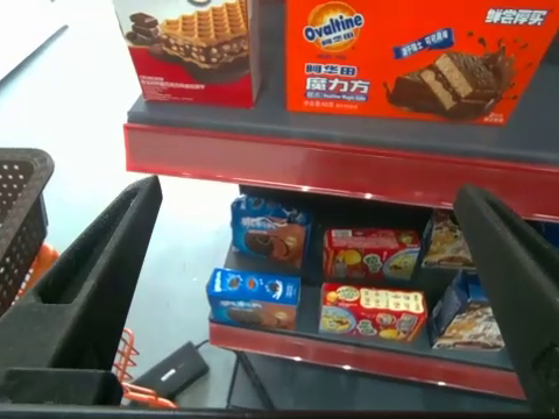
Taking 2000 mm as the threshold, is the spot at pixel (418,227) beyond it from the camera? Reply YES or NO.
NO
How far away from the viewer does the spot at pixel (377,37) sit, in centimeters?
About 26.0 cm.
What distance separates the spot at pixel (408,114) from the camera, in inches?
Roughly 11.9 in from the viewpoint.
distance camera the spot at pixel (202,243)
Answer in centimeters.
Somewhere near 144.8 cm.
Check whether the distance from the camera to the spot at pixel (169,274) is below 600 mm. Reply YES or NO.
NO
